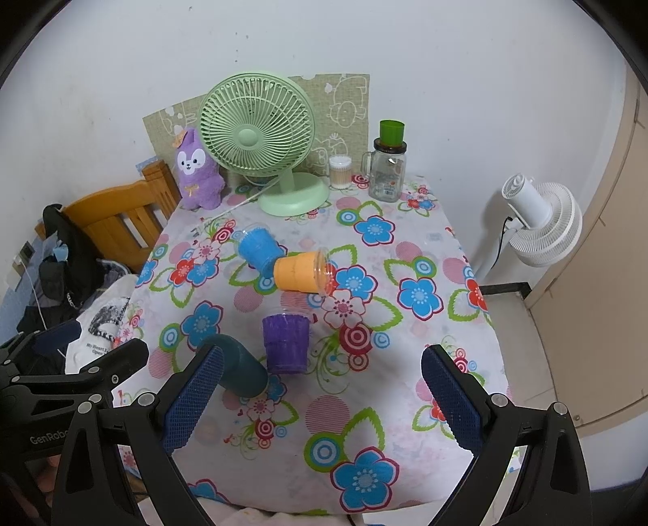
**What would you say the width of the purple cup at (285,344) is? Round it. Reply in plain English.**
I'd put it at 6 cm.

**how far away is the orange cup at (301,270) from the camera in this shot
Round it. Reply in plain English.**
Estimated at 37 cm.

**Report the depth value at the blue cup at (259,250). Round it. Reply in plain English.**
Close to 41 cm.

**Please determine how far apart the blue cup at (259,250) and the orange cup at (301,270) are. Round it. Reply in plain English.**
My estimate is 9 cm.

